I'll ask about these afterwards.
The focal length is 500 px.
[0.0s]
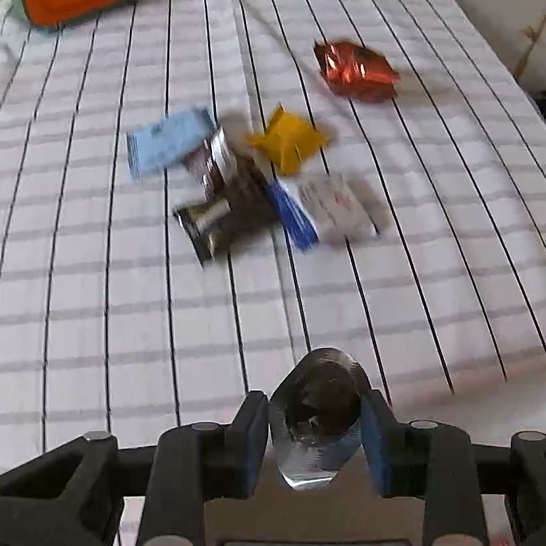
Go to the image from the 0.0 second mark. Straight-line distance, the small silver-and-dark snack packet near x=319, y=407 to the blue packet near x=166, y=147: 323 millimeters.
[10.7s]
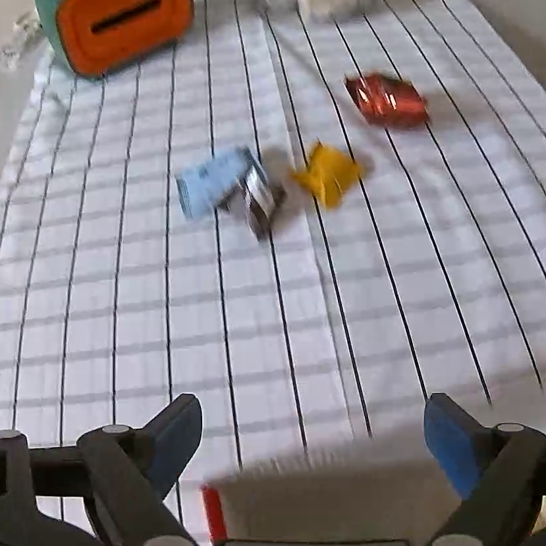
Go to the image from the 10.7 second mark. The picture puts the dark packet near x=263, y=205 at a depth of 416 millimeters.
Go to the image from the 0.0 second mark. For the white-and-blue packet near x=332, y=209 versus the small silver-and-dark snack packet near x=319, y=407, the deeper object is the white-and-blue packet.
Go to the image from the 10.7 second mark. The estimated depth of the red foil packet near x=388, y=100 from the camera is 447 millimeters.
